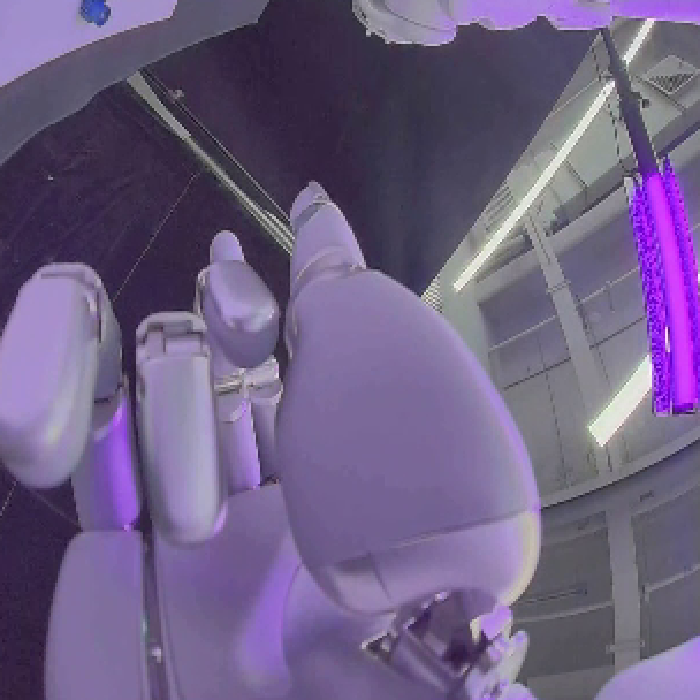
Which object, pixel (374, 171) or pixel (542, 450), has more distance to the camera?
Pixel (542, 450).

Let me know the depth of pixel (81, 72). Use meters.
0.174 meters.

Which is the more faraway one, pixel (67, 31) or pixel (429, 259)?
Pixel (429, 259).

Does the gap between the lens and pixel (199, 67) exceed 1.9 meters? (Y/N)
N.

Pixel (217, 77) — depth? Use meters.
0.830 meters.

